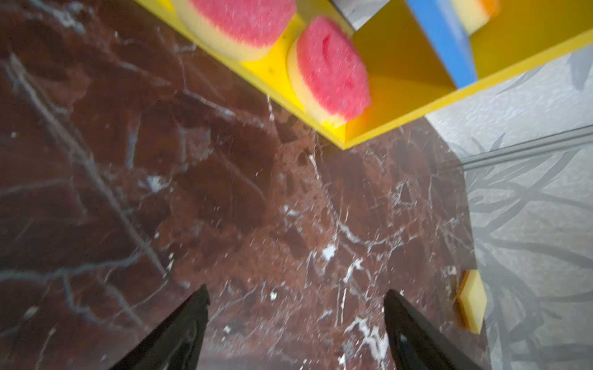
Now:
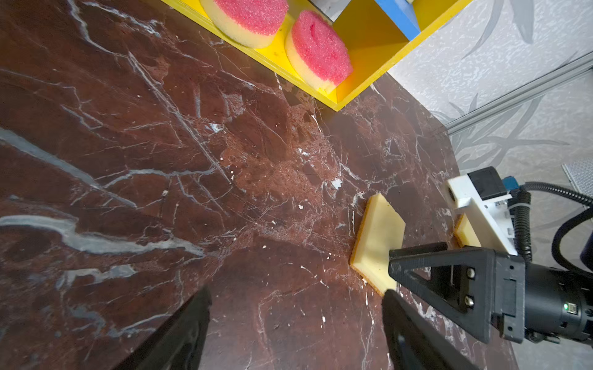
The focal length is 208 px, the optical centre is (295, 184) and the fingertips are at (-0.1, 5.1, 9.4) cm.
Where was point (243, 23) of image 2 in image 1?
[223, 27]
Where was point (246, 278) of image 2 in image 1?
out of view
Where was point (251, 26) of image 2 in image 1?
[235, 32]
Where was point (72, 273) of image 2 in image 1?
out of view
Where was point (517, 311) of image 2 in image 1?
out of view
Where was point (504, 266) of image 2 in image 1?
out of view
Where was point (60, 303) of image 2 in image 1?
out of view
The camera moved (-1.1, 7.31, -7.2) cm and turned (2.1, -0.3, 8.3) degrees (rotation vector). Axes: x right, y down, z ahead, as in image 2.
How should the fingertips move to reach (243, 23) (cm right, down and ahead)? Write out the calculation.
In image 1: (223, 27)
Lens distortion: small
With the camera's turn undone = (223, 27) rotated by (-2.1, 0.3, -8.3) degrees = (205, 50)
Parallax in x = 205 - 243 = -38 px
Pixels from centre = 205 - 295 = -90 px
Depth = (focal length · move right - pixels from centre · move ahead) / parallax = (208 · (-1.1) - (-90) · (-7.2)) / (-38) = (-228.8 - 648) / (-38) = -876.8 / (-38) = 23.1 cm
Right of the camera ≈ -5.7 cm
Down from the camera ≈ -16.8 cm
Offset = (right, down, depth) - fingertips = (-5.7, -16.8, 23.1) - (-0.1, 5.1, 9.4) = (-5.6, -21.9, 13.7) cm
Between the fingers? no
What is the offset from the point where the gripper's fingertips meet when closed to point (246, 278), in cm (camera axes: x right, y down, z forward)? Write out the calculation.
In image 1: out of view, so can't triangulate
Estimated depth ≈ 18.7 cm
Right of the camera ≈ -4.4 cm
Down from the camera ≈ 7.9 cm
Offset = (right, down, depth) - fingertips = (-4.4, 7.9, 18.7) - (-0.1, 5.1, 9.4) = (-4.3, 2.8, 9.3) cm
Between the fingers? no
